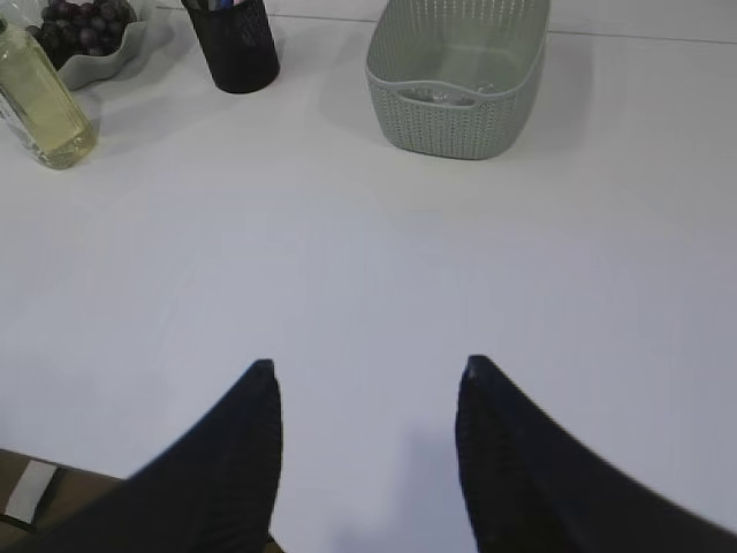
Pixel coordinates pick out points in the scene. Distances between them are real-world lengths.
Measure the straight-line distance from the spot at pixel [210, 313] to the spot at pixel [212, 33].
29.8 cm
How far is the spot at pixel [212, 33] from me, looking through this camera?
58.6 cm
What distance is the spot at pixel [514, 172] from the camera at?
54.3 cm
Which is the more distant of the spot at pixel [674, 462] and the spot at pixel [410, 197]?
the spot at pixel [410, 197]
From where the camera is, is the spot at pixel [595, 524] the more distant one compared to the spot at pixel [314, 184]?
no
